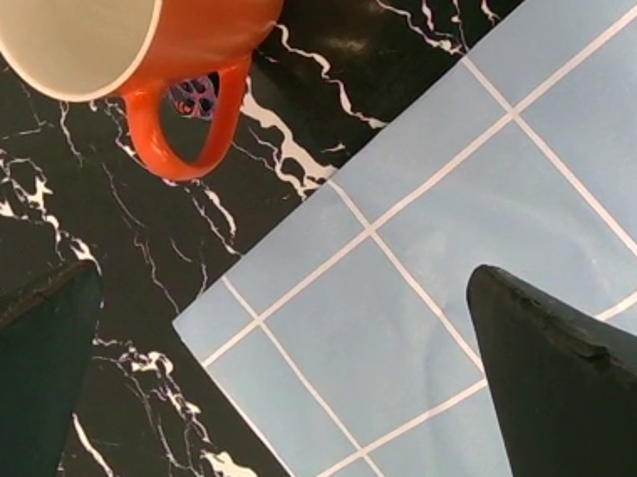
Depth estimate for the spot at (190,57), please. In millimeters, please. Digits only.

225

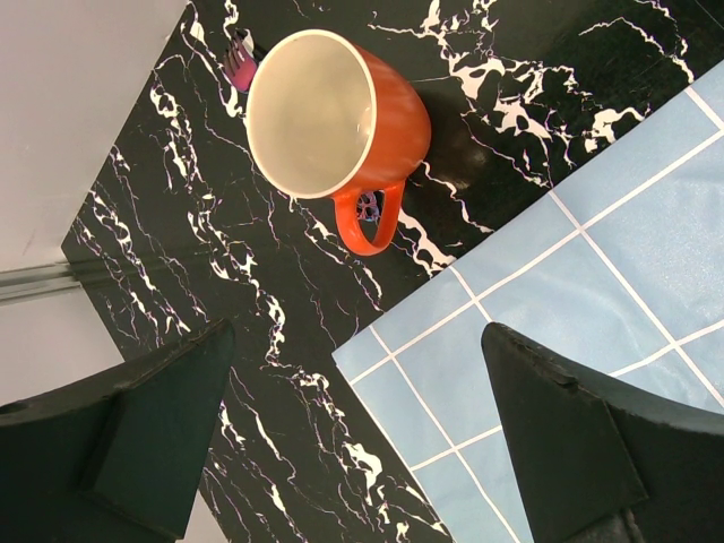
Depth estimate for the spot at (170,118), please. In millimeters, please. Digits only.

421

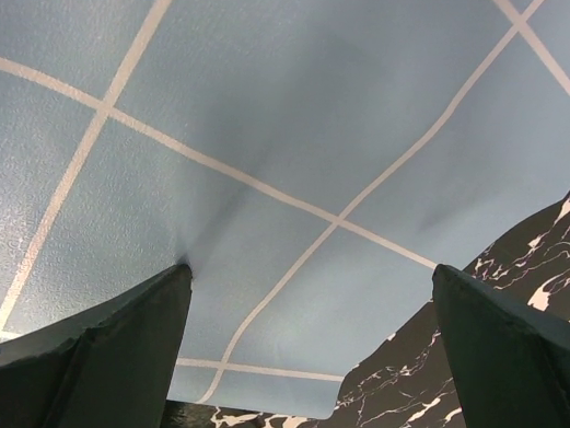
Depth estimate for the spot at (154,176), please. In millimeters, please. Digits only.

127

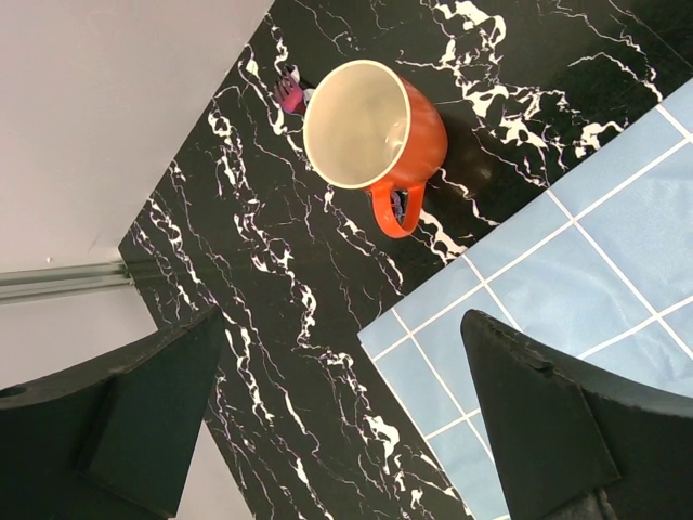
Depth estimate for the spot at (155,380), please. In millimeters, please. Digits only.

97

